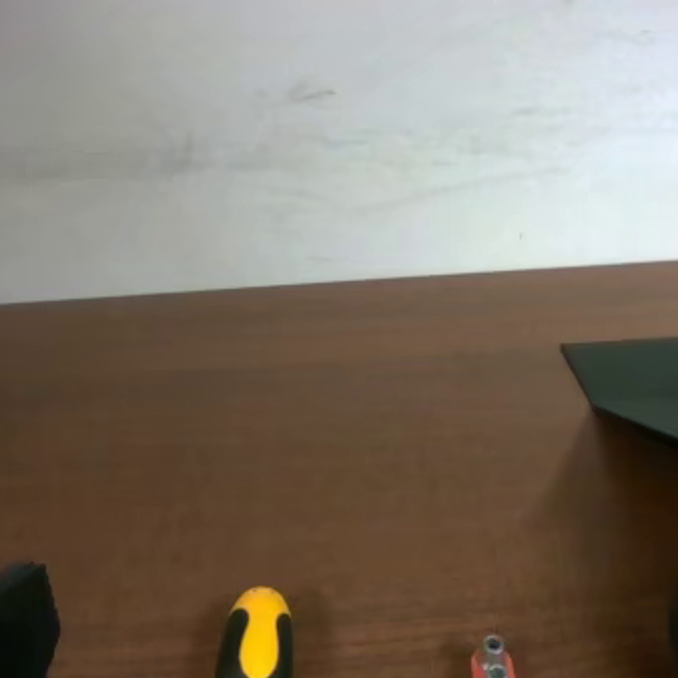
Which ways, and how much each, should the gripper shift so its fingertips land on the screwdriver located at (255, 654)? (in metres) Number only. Use signs: + is right and down and forward. [-0.041, 0.135, 0.102]
